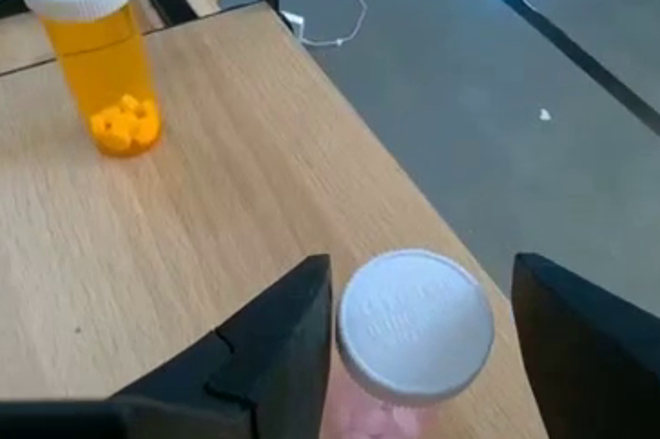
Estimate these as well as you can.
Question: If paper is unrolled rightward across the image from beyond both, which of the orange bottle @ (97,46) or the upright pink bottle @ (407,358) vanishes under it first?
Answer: the orange bottle

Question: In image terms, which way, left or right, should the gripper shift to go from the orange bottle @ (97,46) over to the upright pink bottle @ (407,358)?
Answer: right

